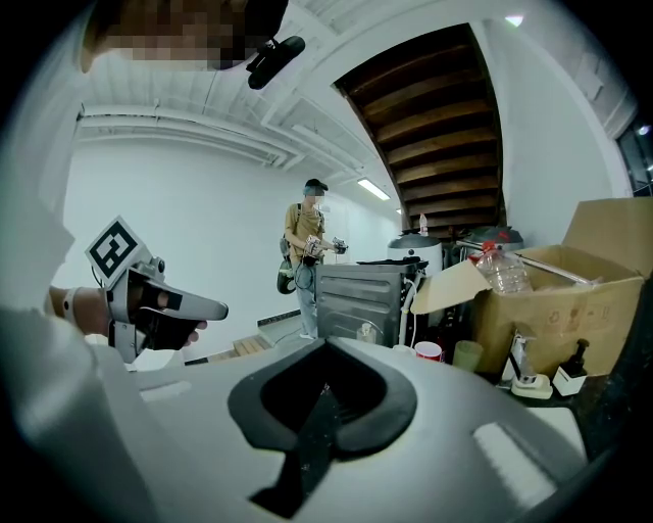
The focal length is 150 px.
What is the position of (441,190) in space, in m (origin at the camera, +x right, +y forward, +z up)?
(1.397, 1.537, 0.859)

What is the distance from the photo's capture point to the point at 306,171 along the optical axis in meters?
2.485

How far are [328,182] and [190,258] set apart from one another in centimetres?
258.8

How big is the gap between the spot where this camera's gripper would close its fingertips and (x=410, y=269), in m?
0.610

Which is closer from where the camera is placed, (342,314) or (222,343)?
(342,314)

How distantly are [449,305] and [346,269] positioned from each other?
0.492 metres

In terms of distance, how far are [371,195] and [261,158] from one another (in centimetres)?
325.7

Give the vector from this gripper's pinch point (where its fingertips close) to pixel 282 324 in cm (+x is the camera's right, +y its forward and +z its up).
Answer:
(-61.2, 190.3, -82.8)

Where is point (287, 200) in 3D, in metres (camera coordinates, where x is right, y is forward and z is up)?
(-0.604, 2.229, 0.917)

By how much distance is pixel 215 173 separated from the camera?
4.905 feet

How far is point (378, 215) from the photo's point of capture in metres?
4.330

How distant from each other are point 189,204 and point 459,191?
3092 mm

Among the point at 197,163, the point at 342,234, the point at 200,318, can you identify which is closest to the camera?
the point at 200,318

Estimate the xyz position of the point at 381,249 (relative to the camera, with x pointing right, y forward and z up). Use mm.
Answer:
(1581, 4348, 323)

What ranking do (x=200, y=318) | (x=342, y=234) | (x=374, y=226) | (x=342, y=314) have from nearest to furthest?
(x=200, y=318) → (x=342, y=314) → (x=342, y=234) → (x=374, y=226)

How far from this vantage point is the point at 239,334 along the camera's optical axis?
5.531 feet

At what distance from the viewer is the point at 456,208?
1.606 metres

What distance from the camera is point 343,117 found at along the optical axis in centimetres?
132.4

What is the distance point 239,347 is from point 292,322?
78.4cm

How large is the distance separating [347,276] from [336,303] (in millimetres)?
178

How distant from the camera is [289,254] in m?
1.535

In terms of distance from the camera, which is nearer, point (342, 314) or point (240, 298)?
point (342, 314)

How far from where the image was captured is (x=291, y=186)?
226.8cm

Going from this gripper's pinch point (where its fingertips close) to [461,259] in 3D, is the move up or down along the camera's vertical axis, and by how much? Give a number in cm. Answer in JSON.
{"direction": "up", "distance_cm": 6.2}

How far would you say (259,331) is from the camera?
1807 millimetres

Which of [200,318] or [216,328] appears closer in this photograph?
[200,318]

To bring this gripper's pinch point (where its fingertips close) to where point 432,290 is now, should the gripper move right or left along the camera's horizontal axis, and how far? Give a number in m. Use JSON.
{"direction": "right", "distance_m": 0.416}
